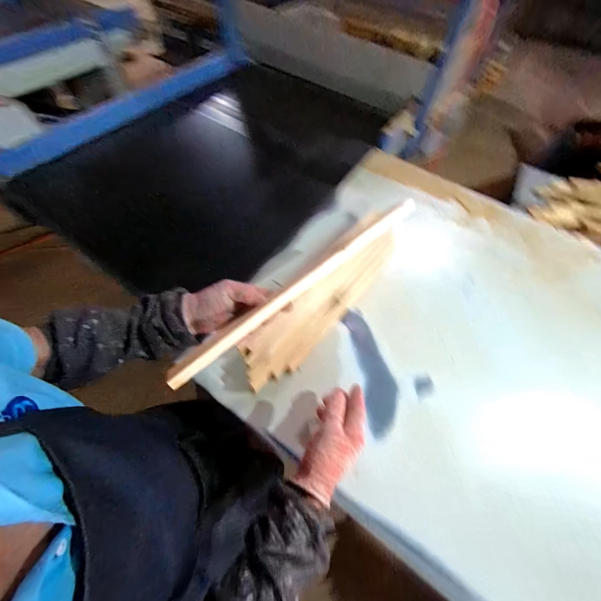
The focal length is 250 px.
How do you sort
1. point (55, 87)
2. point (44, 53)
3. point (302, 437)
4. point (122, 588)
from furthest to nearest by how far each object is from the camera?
point (55, 87)
point (44, 53)
point (302, 437)
point (122, 588)

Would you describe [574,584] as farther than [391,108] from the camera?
No

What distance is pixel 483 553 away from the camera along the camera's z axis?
0.502 m

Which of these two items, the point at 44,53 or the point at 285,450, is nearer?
the point at 285,450

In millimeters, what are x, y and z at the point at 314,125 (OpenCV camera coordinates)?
(69, -851, 1236)

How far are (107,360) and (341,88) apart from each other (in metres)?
1.273

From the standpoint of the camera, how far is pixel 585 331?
0.646m

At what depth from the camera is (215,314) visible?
40.5cm

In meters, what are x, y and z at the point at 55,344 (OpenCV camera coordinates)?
(-0.347, 0.063, 0.360)

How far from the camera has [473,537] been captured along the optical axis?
0.527 m

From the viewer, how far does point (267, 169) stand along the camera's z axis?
1031mm

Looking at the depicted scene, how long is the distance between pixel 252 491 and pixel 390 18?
5.955ft

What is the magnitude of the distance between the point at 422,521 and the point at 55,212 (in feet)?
4.381

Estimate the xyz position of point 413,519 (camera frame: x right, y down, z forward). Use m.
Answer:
(0.262, 0.509, 0.592)

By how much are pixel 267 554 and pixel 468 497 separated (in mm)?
531

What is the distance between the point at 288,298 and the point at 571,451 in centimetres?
70.4

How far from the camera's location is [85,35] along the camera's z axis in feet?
4.468

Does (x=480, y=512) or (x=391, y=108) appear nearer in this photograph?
(x=480, y=512)

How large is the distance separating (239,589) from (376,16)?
70.19 inches

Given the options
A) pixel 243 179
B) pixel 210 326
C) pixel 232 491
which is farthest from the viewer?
pixel 243 179

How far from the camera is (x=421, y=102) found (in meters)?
0.882

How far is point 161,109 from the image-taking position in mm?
920

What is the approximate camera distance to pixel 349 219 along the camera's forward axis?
0.709 m
